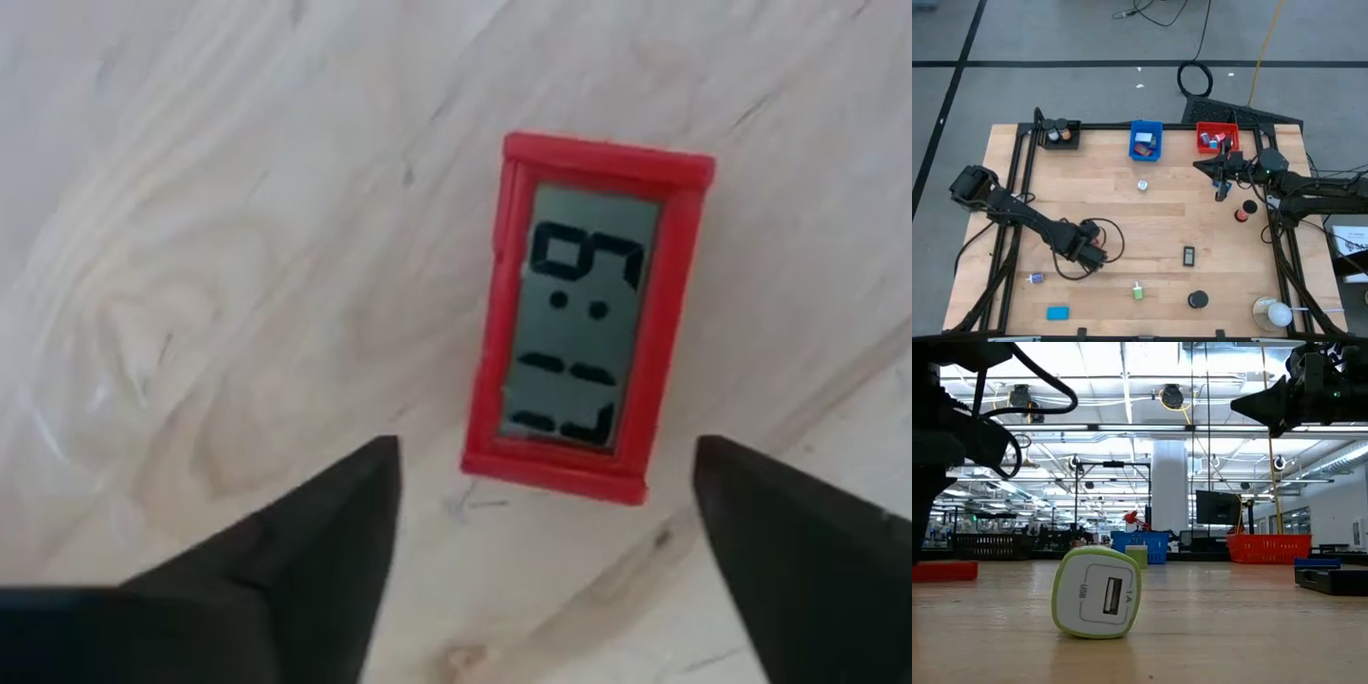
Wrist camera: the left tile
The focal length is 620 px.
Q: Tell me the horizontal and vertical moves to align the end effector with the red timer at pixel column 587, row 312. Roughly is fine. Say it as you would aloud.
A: right: zero inches, up: one inch
